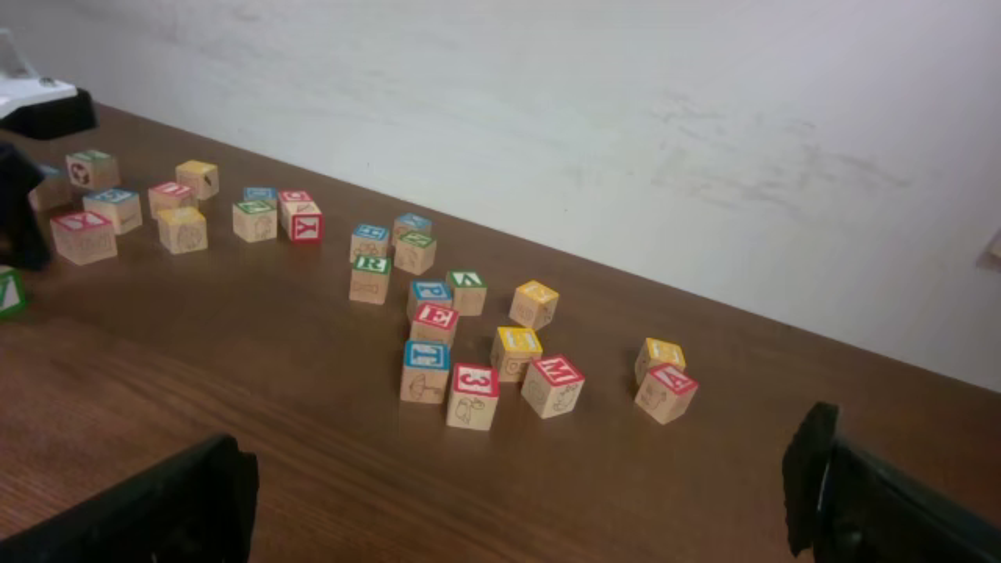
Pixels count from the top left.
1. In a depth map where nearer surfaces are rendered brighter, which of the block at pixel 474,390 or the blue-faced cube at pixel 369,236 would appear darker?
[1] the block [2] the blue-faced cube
[2] the blue-faced cube
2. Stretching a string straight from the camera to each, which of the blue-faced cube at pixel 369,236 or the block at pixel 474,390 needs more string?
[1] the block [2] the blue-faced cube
[2] the blue-faced cube
